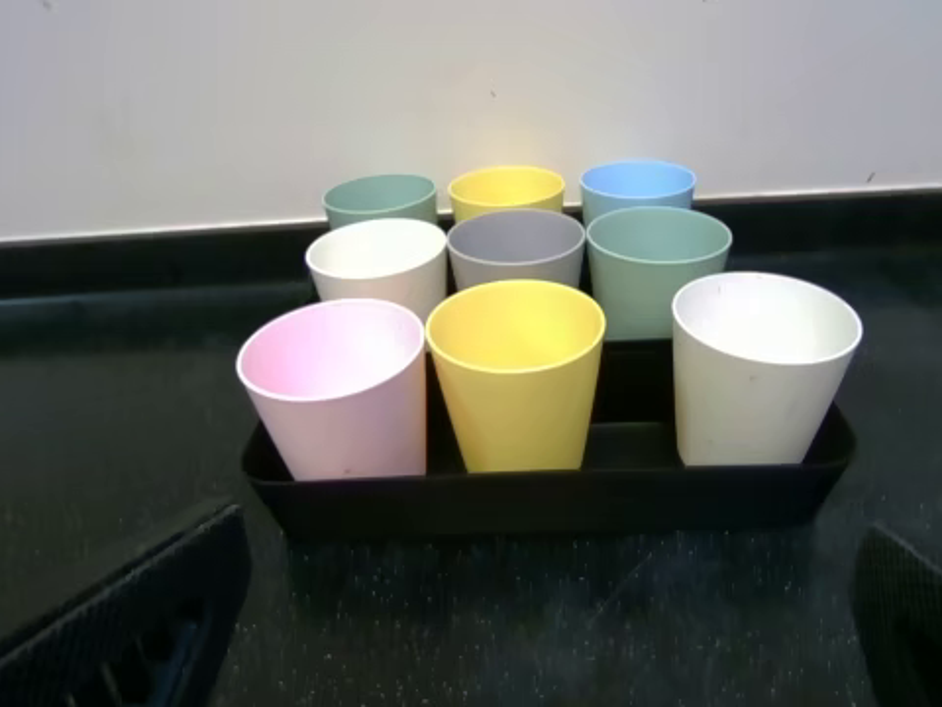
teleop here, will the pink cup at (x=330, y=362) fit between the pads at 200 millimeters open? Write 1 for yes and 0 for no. 1
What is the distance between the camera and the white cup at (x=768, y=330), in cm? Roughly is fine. 30 centimeters.
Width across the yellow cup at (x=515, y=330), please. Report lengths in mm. 65 millimeters.
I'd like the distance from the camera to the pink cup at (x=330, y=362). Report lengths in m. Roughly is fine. 0.29 meters.
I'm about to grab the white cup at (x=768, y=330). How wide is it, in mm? 66 millimeters.
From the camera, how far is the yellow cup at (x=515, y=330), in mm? 308 millimeters.
